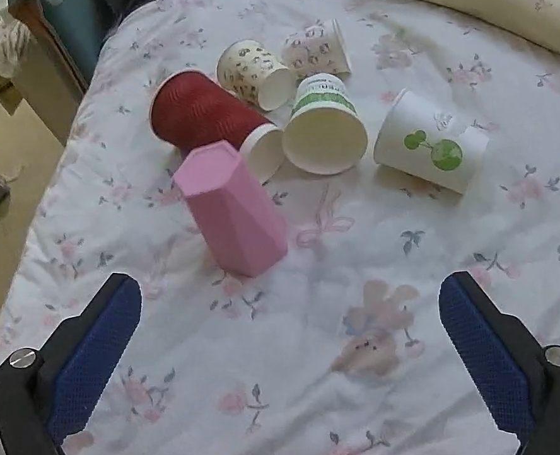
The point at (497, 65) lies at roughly 34.4cm from the camera.
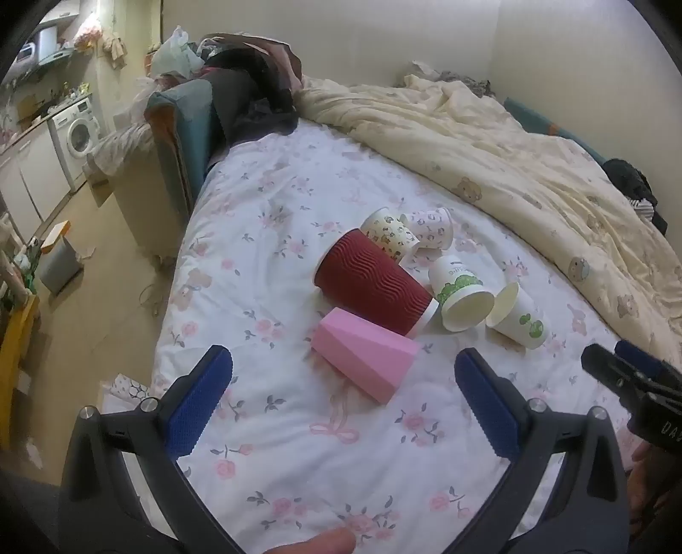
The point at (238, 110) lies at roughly 65.2cm from the camera.
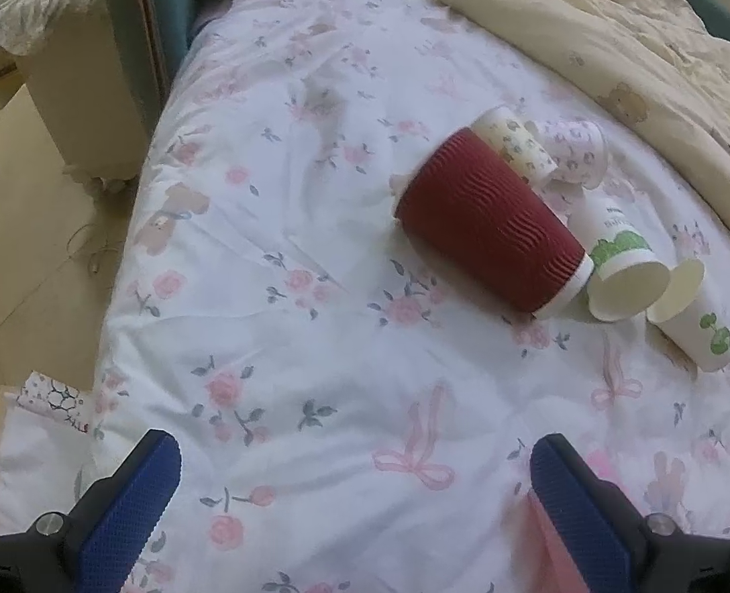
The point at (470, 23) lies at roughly 54.1cm from the camera.
